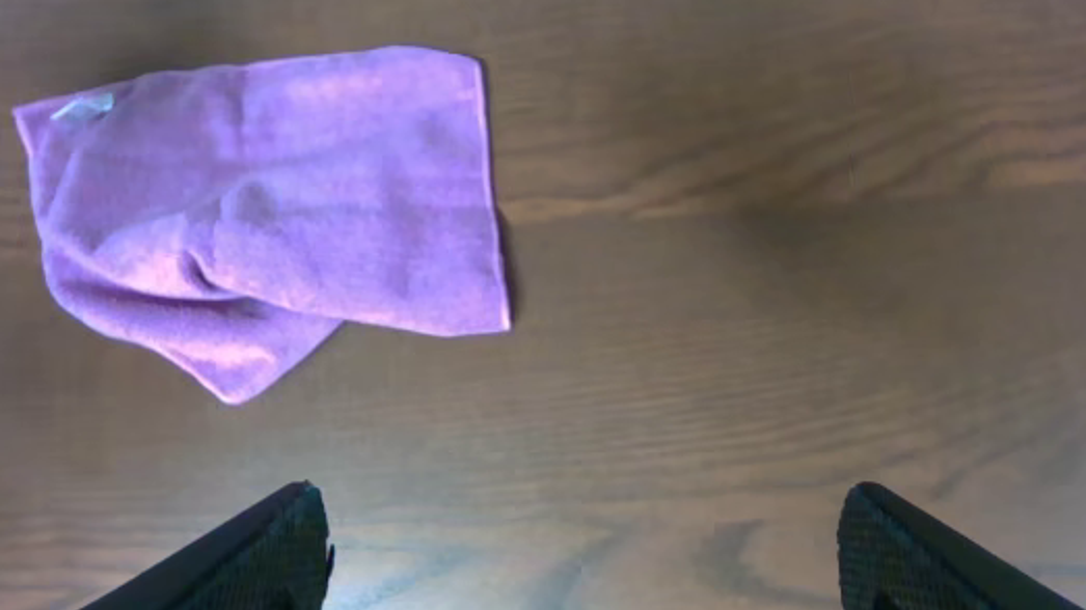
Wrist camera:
width of the purple cloth?
A. 5.9 cm
B. 24.4 cm
C. 9.5 cm
D. 15.2 cm
B
Tell me how far it is between the purple cloth at column 264, row 200 and the small white tag at column 90, row 106.
A. 27.5 cm
B. 53.0 cm
C. 14.3 cm
C
What depth does the camera see the purple cloth at?
A. 60.0 cm
B. 36.5 cm
B
